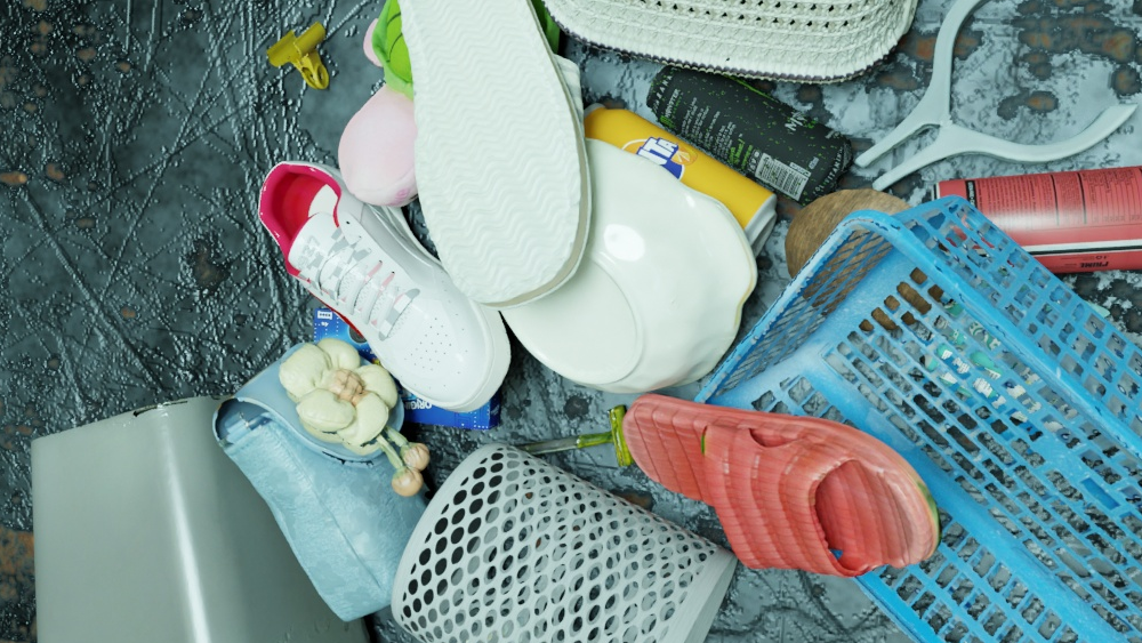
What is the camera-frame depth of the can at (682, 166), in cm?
70.2
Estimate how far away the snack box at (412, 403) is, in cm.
79.5
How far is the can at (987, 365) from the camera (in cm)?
65.3
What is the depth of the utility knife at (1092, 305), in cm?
63.3
